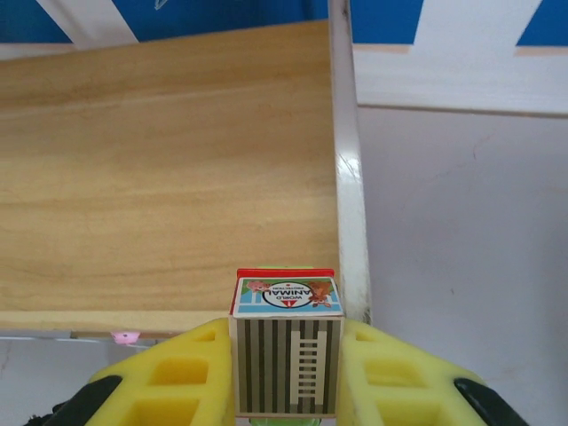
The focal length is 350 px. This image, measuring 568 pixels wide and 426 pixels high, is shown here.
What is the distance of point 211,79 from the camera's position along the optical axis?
226mm

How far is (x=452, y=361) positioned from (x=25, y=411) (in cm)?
59.4

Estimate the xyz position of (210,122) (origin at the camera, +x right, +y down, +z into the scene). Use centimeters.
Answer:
(-4.4, -5.5, 21.3)

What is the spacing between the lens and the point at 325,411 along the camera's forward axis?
0.074m

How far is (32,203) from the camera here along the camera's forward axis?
0.695ft

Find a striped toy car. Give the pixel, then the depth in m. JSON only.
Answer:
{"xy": [286, 356], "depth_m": 0.078}

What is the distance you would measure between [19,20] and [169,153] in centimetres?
55.6

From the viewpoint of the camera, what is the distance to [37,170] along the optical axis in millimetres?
221

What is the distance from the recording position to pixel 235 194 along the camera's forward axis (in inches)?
7.57

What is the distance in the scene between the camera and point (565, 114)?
21.04 inches

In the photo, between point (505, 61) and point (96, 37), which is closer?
point (505, 61)

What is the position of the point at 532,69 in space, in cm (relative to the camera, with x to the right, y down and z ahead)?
(34.1, -19.5, 46.9)

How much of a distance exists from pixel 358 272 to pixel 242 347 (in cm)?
7.8

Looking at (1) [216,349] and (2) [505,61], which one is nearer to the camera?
(1) [216,349]

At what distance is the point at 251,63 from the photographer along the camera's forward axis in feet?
0.739

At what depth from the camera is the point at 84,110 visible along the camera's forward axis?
0.234 m

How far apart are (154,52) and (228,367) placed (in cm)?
24.0

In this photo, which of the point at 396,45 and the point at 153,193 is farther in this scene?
the point at 396,45
